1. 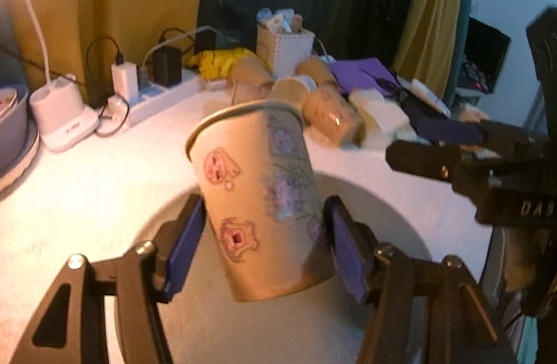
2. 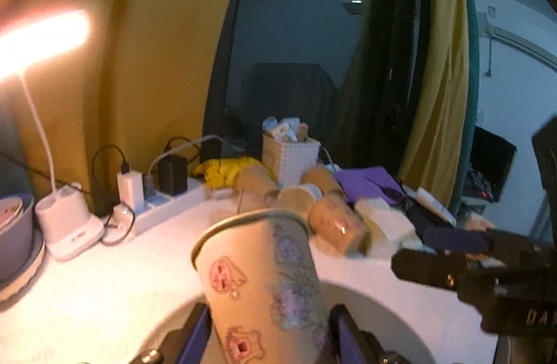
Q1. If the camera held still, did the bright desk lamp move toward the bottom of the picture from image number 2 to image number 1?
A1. No.

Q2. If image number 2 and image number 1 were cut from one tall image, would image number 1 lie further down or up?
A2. Down.

